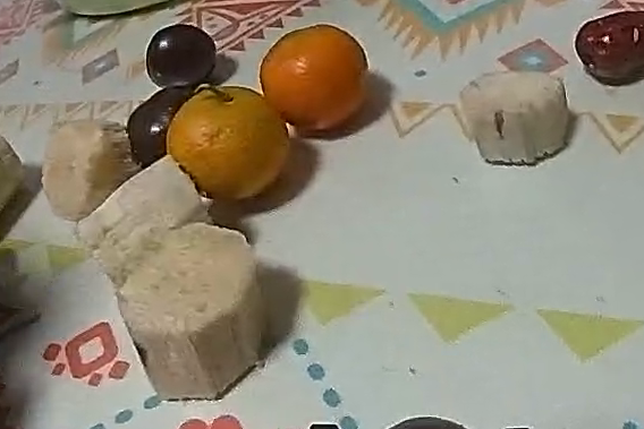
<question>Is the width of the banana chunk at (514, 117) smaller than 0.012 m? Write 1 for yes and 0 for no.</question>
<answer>0</answer>
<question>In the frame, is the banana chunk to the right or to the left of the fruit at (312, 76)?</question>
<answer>Right</answer>
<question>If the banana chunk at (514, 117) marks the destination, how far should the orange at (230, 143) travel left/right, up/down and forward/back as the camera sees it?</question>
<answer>Right: 0.072 m, up: 0.006 m, back: 0.000 m</answer>
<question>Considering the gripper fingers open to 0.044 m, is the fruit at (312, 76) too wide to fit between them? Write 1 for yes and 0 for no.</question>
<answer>0</answer>
